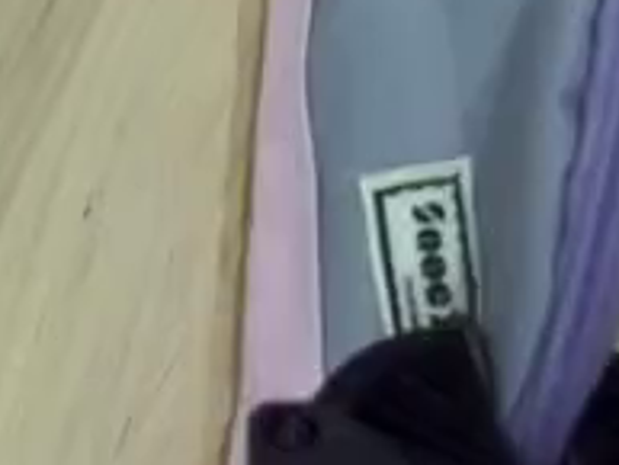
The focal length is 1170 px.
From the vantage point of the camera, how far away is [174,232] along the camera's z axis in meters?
0.267

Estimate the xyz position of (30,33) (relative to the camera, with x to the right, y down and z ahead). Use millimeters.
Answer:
(-68, -48, 281)

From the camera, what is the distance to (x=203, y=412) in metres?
0.252

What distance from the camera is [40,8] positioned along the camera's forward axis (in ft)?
0.931

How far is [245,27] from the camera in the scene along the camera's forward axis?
0.290m

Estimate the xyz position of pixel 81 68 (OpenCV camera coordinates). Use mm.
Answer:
(-55, -39, 279)

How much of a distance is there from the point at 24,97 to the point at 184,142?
0.129 ft

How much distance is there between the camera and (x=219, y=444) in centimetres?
25.0

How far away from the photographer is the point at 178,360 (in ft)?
0.839

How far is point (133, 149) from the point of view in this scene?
0.897 ft

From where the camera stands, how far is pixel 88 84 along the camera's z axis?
0.278 metres

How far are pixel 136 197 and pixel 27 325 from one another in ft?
0.129

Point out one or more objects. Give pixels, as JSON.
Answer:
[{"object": "bag", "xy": [476, 52]}]
